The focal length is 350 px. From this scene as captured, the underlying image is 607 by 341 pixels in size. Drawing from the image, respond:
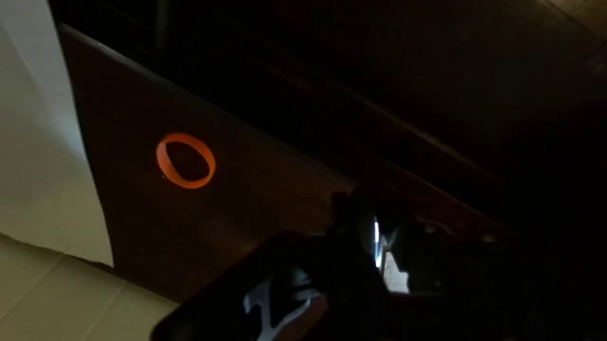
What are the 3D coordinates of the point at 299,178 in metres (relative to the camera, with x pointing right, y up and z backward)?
(-0.005, -0.005, -0.328)

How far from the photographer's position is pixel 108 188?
0.371m

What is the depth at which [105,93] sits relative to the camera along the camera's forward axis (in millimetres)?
309

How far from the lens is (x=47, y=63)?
0.983 feet

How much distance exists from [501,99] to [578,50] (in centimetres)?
10.5

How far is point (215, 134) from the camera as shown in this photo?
0.315 metres

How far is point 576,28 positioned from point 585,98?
10.3 centimetres

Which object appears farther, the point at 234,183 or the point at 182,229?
the point at 182,229

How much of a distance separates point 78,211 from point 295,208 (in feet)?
0.821

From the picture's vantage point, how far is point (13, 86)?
0.315 meters

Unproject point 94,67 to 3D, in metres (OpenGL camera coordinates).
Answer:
(-0.180, 0.090, -0.297)

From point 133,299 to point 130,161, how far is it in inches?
7.70

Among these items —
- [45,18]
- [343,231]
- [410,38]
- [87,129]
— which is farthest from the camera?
[410,38]

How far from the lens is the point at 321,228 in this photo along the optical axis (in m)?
0.357

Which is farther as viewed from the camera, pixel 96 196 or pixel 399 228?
pixel 96 196

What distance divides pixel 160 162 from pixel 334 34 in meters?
0.303

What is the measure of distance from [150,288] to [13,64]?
28.7 cm

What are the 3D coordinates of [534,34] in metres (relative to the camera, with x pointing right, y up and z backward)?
(0.304, 0.184, -0.462)

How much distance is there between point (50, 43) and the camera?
290 millimetres

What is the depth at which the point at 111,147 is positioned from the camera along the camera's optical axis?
341 mm

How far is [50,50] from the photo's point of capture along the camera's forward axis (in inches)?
11.54

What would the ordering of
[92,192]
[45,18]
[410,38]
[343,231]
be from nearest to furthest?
[343,231]
[45,18]
[92,192]
[410,38]

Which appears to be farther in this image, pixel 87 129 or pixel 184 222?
pixel 184 222
